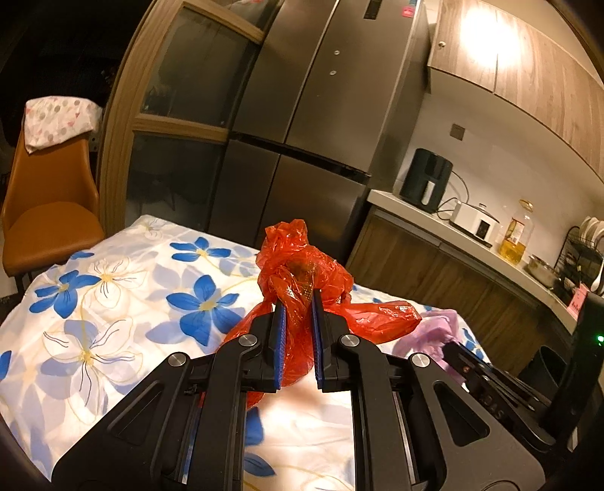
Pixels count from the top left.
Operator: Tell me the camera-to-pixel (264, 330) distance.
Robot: 85 mm
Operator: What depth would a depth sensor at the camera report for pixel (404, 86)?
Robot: 659 mm
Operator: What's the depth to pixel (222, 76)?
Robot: 901 mm
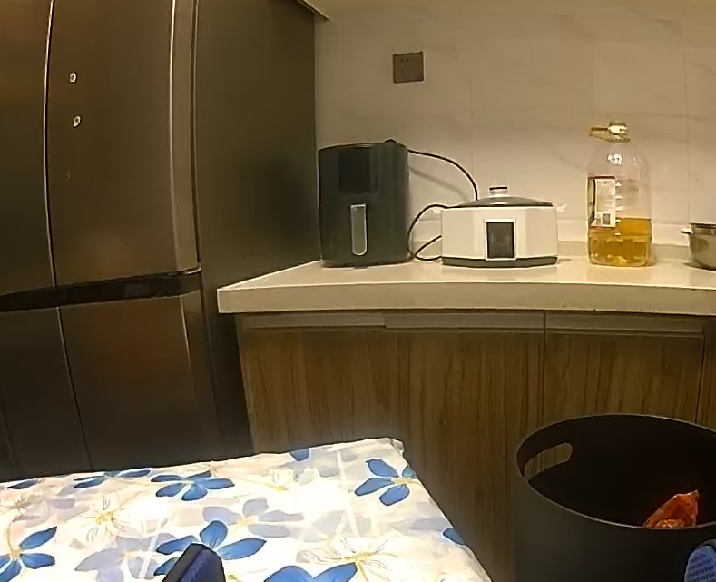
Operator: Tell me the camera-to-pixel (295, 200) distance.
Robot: 1500 mm
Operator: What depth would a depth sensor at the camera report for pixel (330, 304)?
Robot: 1069 mm
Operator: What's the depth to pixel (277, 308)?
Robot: 1102 mm
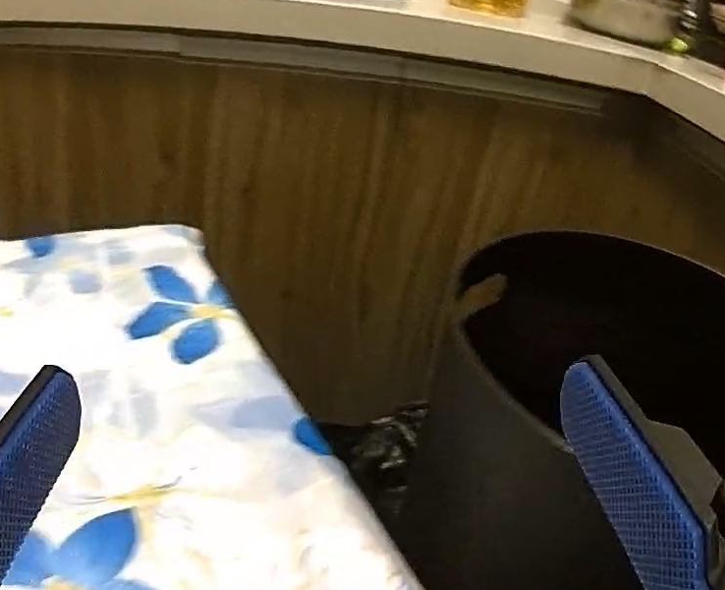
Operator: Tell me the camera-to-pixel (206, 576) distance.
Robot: 218 mm
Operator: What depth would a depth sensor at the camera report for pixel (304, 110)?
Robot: 757 mm
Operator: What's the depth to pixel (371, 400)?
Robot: 1034 mm
